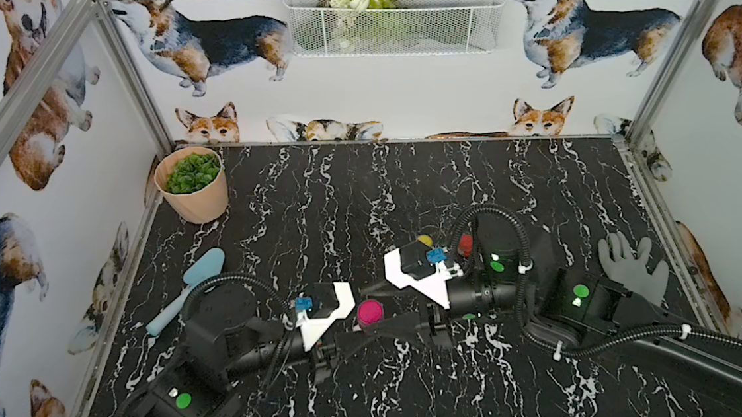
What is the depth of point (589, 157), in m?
1.217
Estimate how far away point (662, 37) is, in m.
1.073
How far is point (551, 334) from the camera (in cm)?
50.9
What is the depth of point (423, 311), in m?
0.550
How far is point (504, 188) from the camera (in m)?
1.155
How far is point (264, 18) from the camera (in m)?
1.028
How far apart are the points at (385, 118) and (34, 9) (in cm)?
73.5
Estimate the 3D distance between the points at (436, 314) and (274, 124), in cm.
84.0
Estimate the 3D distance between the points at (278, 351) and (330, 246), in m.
0.483
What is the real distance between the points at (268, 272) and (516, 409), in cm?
53.0
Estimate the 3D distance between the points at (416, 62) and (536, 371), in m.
0.687
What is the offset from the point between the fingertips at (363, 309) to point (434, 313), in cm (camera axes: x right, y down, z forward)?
8.1, -0.9, -5.2
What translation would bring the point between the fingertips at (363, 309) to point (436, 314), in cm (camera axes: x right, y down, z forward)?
8.4, -0.8, -5.4
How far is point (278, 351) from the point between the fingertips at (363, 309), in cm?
11.1
